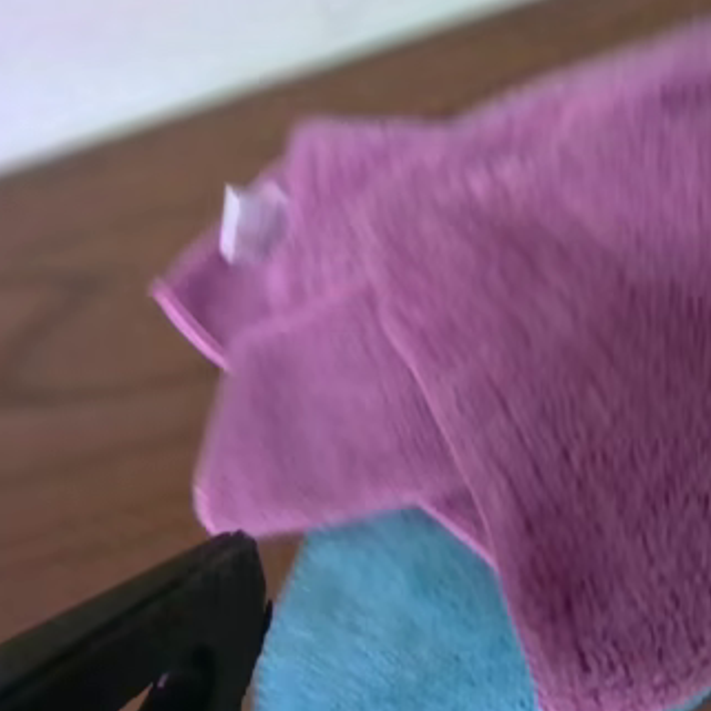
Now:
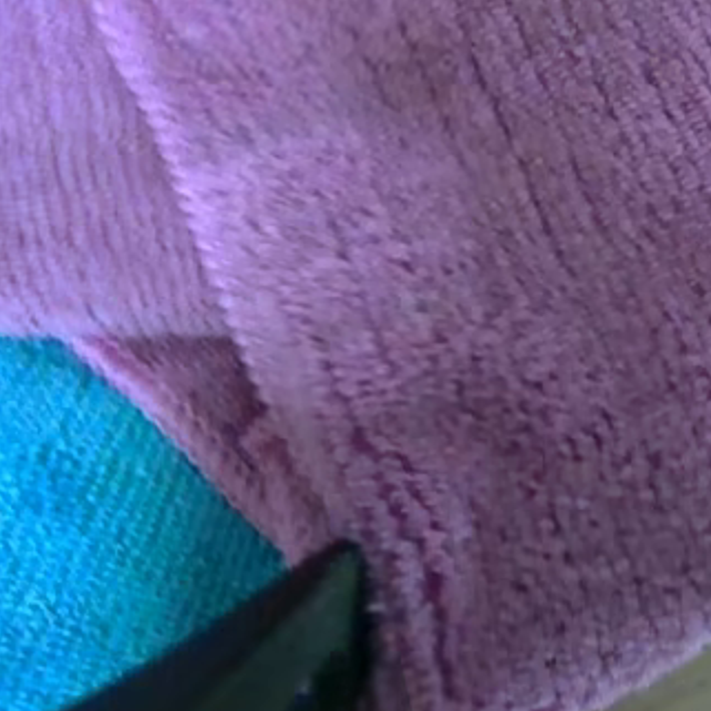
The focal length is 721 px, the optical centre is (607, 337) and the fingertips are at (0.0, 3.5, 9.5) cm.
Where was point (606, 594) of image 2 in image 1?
[690, 600]
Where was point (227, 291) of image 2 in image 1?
[455, 451]
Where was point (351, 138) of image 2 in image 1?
[499, 344]
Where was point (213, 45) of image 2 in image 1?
[427, 318]
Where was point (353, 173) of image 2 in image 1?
[504, 363]
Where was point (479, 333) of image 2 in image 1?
[584, 442]
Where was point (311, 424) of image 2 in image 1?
[506, 526]
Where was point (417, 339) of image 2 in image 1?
[553, 457]
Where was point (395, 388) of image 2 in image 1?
[544, 493]
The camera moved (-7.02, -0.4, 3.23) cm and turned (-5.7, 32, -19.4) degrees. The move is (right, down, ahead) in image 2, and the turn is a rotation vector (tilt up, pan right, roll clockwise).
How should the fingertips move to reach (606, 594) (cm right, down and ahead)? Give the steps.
Match in image 1: (690, 600)
Lens distortion: small
Without the rotation = (690, 600) rotated by (5.7, -32, 19.4) degrees = (181, 490)
Parallax in x = 181 - 606 = -425 px
Pixels from centre = 181 - 607 = -426 px
Depth = (focal length * move right - pixels from centre * move ahead) / parallax = (721 * (-7.02) - (-426) * 3.23) / (-425) = (-5061.42 - (-1375.98)) / (-425) = -3685.44 / (-425) = 8.7 cm
Right of the camera = (x - centre x) * depth / focal length = (606 - 607) * 8.7 / 721 = 0.0 cm
Down from the camera = (y - centre y) * depth / focal length = (594 - 337) * 8.7 / 721 = 3.1 cm
From the fingertips = (right, down, depth) - fingertips = (0.0, 3.1, 8.7) - (0.0, 3.5, 9.5) = (0.0, -0.4, -0.8) cm
Would closing now pinch that exact spot? yes
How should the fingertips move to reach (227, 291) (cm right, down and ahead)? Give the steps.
Match in image 1: (455, 451)
Lens distortion: small
Without the rotation = (455, 451) rotated by (5.7, -32, 19.4) degrees = (-106, 243)
Parallax in x = -106 - 227 = -333 px
Pixels from centre = -106 - 607 = -713 px
Depth = (focal length * move right - pixels from centre * move ahead) / parallax = (721 * (-7.02) - (-713) * 3.23) / (-333) = (-5061.42 - (-2302.99)) / (-333) = -2758.43 / (-333) = 8.3 cm
Right of the camera = (x - centre x) * depth / focal length = (227 - 607) * 8.3 / 721 = -4.4 cm
Down from the camera = (y - centre y) * depth / focal length = (291 - 337) * 8.3 / 721 = -0.5 cm
From the fingertips = (right, down, depth) - fingertips = (-4.4, -0.5, 8.3) - (0.0, 3.5, 9.5) = (-4.4, -4.0, -1.2) cm
Would closing now pinch that exact spot? no
